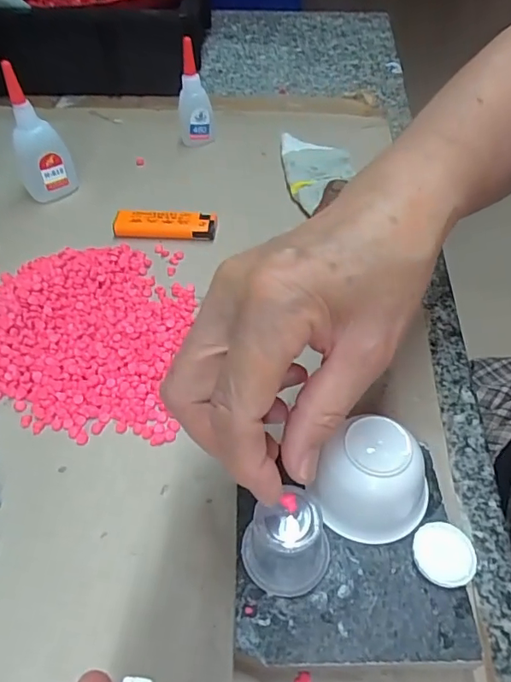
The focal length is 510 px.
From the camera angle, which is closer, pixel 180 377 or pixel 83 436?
pixel 180 377

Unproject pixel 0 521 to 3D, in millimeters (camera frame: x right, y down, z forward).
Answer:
(-128, 91, 253)

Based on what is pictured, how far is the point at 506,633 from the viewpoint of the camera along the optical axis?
0.23 m

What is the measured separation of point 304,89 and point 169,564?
0.58m

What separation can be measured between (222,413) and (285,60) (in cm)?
66.1

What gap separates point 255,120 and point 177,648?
500 millimetres

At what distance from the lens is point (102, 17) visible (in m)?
0.54

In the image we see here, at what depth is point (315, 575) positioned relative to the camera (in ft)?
0.72

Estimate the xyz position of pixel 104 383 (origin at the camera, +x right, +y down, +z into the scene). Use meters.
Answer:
(-0.091, 0.025, 0.303)

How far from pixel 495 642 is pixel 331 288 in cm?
18.0

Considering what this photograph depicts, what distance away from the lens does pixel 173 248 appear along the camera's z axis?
0.40 metres

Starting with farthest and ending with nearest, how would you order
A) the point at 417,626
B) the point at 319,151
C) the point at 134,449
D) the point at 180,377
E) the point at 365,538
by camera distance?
1. the point at 319,151
2. the point at 134,449
3. the point at 365,538
4. the point at 417,626
5. the point at 180,377

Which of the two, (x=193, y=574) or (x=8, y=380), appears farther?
(x=8, y=380)

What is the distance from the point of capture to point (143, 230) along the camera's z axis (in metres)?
0.41

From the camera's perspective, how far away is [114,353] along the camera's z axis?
31.5cm

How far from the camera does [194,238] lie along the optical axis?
0.40 m

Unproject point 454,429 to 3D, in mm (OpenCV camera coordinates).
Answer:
(116, 52, 296)

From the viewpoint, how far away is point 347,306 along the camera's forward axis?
0.577 ft

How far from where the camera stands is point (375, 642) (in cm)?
20.2

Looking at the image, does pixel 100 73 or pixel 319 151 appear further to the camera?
pixel 100 73

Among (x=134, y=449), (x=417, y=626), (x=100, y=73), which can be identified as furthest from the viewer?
(x=100, y=73)

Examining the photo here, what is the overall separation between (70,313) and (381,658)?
0.27 meters

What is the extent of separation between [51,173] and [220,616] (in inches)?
14.82
